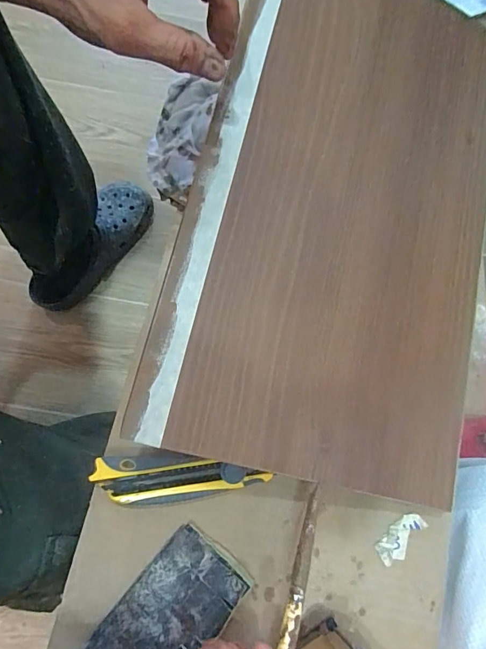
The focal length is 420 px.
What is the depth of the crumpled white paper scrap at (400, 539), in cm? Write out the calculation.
Opposite edges: (420, 515), (381, 563)
Real size ≈ 5.1 cm
Size in the image = sqrt((420 - 381)^2 + (563 - 515)^2) = 62 px
Distance from the camera = focal length * real size / size in the image = 420 * 5.1 / 62 = 34.5 cm
